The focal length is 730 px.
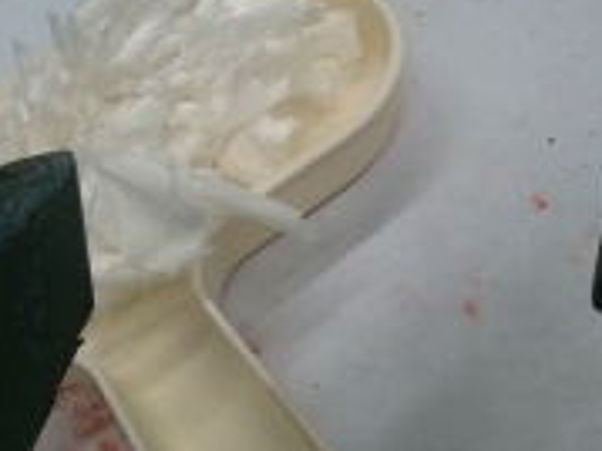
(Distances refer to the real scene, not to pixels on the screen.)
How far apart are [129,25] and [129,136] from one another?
0.091 ft

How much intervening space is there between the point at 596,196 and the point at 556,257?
1.7 cm

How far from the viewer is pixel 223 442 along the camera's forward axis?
5.49 inches

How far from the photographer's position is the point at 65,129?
6.25 inches

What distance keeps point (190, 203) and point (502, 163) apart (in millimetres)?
71

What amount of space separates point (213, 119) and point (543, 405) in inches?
3.49

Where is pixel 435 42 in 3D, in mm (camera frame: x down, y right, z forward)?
(-47, 34, 188)

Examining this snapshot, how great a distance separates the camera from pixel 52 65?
0.526 ft

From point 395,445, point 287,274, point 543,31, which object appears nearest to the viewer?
point 395,445

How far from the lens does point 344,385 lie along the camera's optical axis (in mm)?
141

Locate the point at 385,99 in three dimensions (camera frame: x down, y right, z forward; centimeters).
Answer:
(-2.7, 1.8, 15.5)

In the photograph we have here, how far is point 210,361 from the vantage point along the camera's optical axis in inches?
5.90

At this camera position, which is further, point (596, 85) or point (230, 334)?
point (596, 85)

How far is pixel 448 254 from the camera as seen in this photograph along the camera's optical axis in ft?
0.502

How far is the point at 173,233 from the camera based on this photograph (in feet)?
0.449

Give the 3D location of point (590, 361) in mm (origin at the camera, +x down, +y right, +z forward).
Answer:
(25, 54, 134)

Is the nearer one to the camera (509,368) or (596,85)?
(509,368)

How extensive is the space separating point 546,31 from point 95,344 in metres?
0.131

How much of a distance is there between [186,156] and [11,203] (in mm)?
72

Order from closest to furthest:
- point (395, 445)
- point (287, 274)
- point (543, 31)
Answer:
1. point (395, 445)
2. point (287, 274)
3. point (543, 31)

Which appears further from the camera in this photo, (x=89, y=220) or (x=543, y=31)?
(x=543, y=31)

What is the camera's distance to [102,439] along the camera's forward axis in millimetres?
145

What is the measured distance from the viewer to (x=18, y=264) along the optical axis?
0.084m
